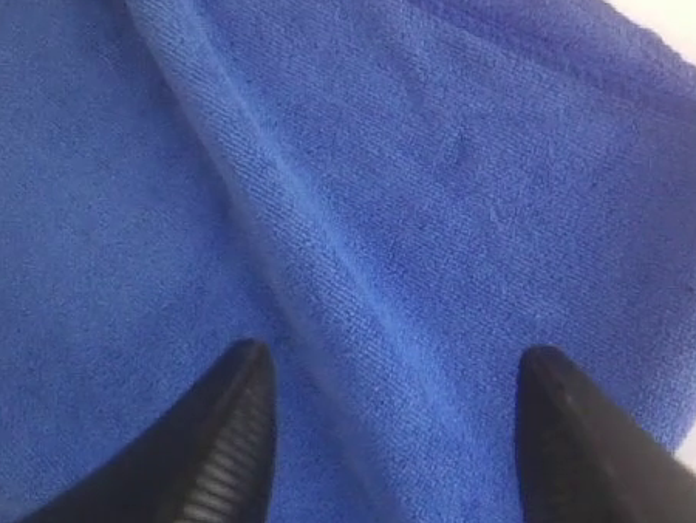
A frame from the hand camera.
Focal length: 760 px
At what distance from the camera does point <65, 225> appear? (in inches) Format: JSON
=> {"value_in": 8.8}
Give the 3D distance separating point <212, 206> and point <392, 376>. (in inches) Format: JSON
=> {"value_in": 2.8}
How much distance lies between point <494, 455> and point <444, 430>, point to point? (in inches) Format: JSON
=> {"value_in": 0.6}
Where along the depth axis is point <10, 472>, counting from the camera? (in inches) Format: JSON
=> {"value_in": 9.0}
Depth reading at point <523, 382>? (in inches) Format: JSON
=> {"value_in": 4.4}
